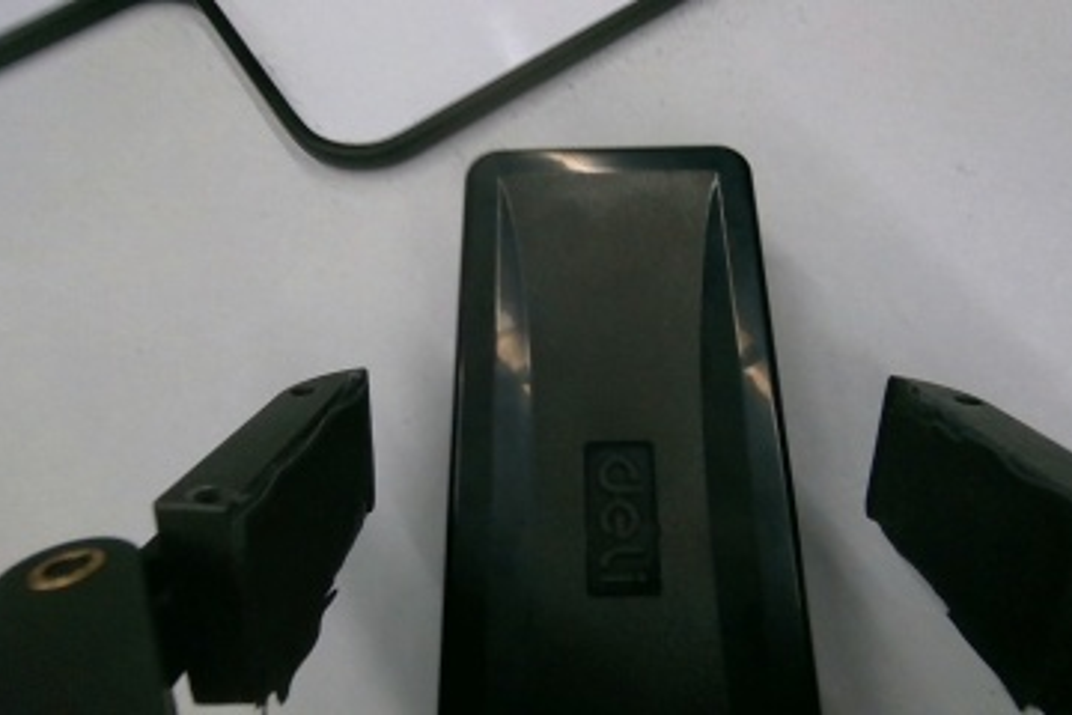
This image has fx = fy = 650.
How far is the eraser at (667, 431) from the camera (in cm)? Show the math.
True span: about 4.6 cm
Endpoints: (457, 431), (781, 431)
Span in the image = 781 - 457 = 324 px
Distance from the camera = focal length * true span / span in the image = 650 * 4.6 / 324 = 9.2 cm
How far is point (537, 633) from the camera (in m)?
0.083
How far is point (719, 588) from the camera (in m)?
0.084
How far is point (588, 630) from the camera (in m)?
0.083
